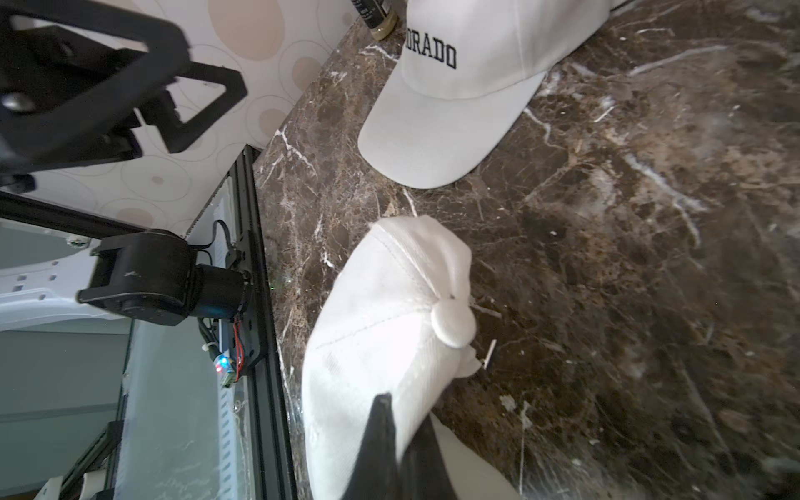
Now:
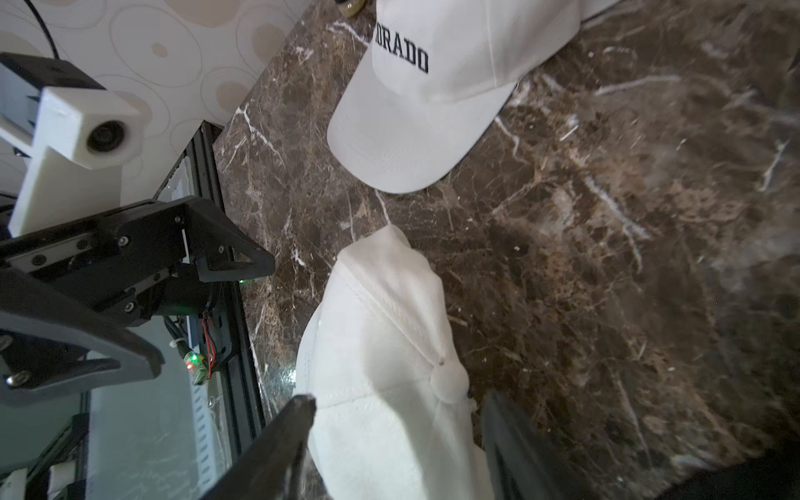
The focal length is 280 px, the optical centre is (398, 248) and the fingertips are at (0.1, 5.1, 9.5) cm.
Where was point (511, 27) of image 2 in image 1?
[539, 13]
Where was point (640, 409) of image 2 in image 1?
[714, 402]
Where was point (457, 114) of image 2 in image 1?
[486, 107]
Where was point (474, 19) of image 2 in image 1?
[501, 10]
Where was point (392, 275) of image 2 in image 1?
[423, 229]
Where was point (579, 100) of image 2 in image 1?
[613, 82]
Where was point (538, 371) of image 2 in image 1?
[584, 363]
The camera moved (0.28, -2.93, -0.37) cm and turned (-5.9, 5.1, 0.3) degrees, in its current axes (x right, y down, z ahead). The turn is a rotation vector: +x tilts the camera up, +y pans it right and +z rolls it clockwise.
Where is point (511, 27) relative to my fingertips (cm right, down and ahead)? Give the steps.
Match in image 1: (539, 13)
Lens distortion: small
Corrected for the turn = (539, 13) rotated by (5.9, -5.1, -0.3) degrees = (520, -30)
Shift in y = -30 − 27 = -57 px
Pixels from centre = -30 − 248 = -278 px
Depth = (focal length × move down − pixels from centre × move ahead) ÷ shift = (280 × (-2.93) − (-278) × (-0.37)) ÷ (-57) = (-820.4 − 102.86) ÷ (-57) = -923.26 ÷ (-57) = 16.2 cm
Right of the camera ≈ 6.5 cm
Down from the camera ≈ -11.9 cm
From the fingertips = (right, down, depth) − fingertips = (6.5, -11.9, 16.2) − (0.1, 5.1, 9.5) = (6.4, -17.0, 6.7) cm
Between the fingers? no
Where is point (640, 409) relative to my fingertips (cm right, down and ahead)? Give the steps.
Match in image 1: (714, 402)
Lens distortion: small
Corrected for the turn = (714, 402) rotated by (5.9, -5.1, -0.3) degrees = (651, 354)
Shift in y = 354 − 409 = -55 px
Pixels from centre = 354 − 248 = 106 px
Depth = (focal length × move down − pixels from centre × move ahead) ÷ shift = (280 × (-2.93) − 106 × (-0.37)) ÷ (-55) = (-820.4 − (-39.22)) ÷ (-55) = -781.18 ÷ (-55) = 14.2 cm
Right of the camera ≈ 12.3 cm
Down from the camera ≈ 7.6 cm
From the fingertips = (right, down, depth) − fingertips = (12.3, 7.6, 14.2) − (0.1, 5.1, 9.5) = (12.2, 2.5, 4.7) cm
Between the fingers? no
